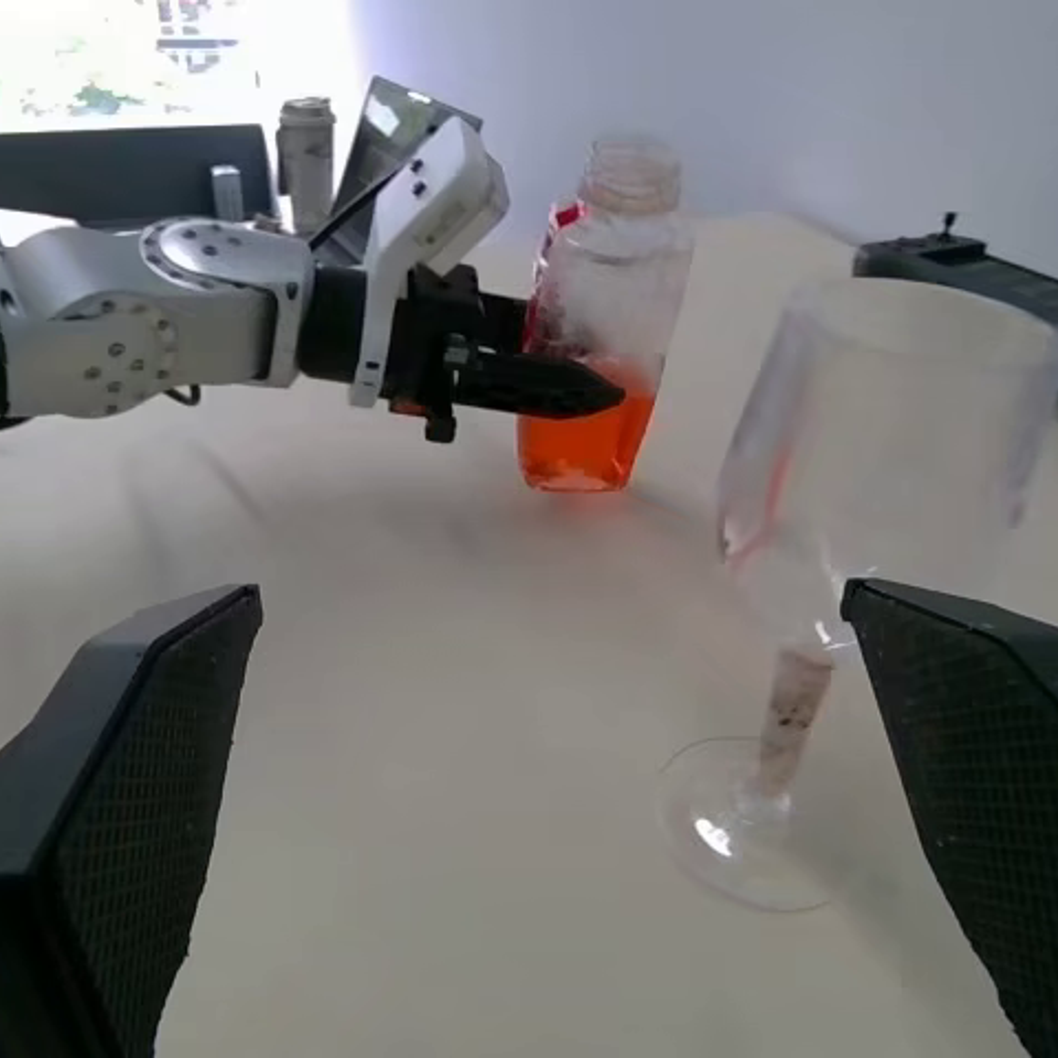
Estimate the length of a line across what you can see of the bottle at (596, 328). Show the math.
Real span ≈ 16.1 cm
Endpoints: (556, 491), (644, 140)
Span in the image = √((644 - 556)² + (491 - 140)²) = 362 px
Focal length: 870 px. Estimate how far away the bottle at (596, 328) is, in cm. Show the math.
Distance = focal length × real span / span in the image = 870 × 16.1 / 362 = 38.7 cm
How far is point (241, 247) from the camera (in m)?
0.350
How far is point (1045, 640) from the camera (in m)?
0.075
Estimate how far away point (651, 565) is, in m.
0.398
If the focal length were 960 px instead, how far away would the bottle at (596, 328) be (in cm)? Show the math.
Distance = focal length × real span / span in the image = 960 × 16.1 / 362 = 42.7 cm
